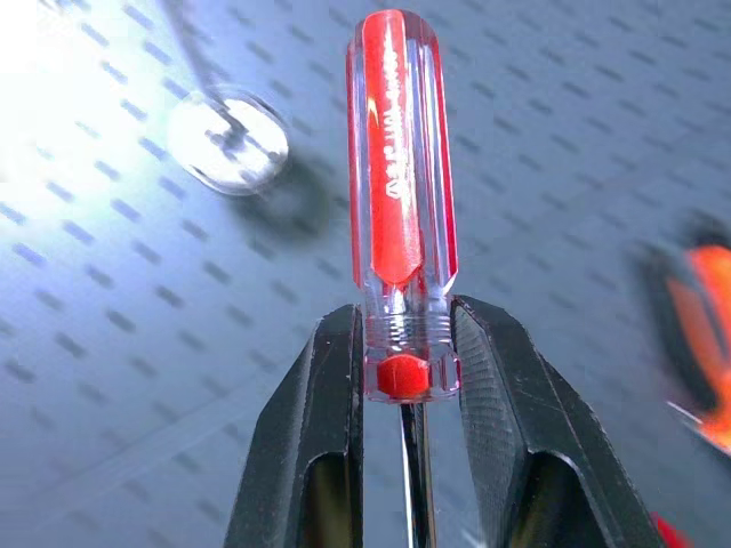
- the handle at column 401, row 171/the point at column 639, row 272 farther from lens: The point at column 639, row 272
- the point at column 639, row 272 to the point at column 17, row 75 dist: 39.6 centimeters
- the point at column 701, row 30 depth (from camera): 30.1 centimeters
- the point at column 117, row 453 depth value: 23.6 centimeters
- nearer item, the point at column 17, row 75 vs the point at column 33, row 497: The point at column 33, row 497
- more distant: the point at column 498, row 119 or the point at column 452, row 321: The point at column 498, row 119
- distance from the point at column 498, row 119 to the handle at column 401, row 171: 21.1 centimeters
